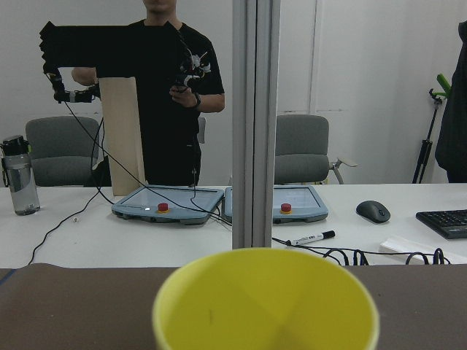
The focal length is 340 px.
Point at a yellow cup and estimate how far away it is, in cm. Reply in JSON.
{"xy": [250, 298], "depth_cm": 16.1}
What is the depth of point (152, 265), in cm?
76.9
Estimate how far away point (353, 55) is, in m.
2.400
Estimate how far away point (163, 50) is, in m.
1.064
